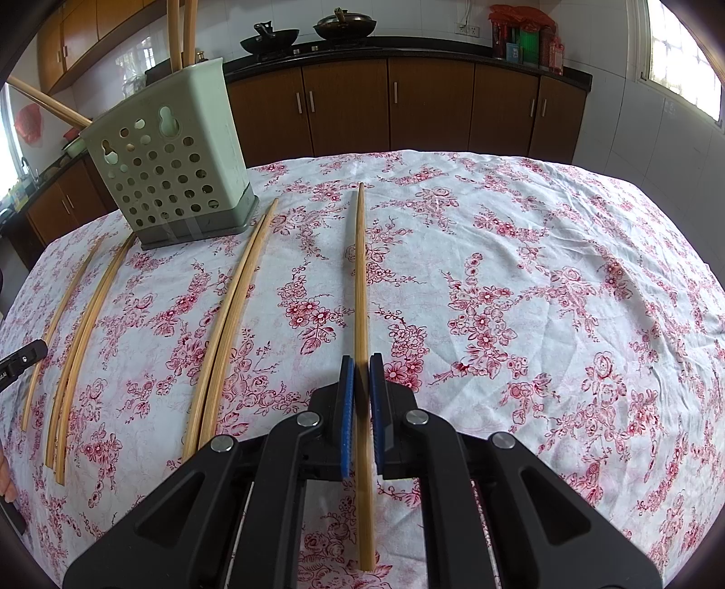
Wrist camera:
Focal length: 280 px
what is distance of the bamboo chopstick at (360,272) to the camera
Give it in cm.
roughly 16.8 cm

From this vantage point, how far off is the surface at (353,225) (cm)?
roughly 20.8 cm

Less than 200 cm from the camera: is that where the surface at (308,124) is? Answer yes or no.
yes

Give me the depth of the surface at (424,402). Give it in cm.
roughly 11.8 cm

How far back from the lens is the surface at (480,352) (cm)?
roughly 13.2 cm

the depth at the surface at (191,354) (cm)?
roughly 13.9 cm

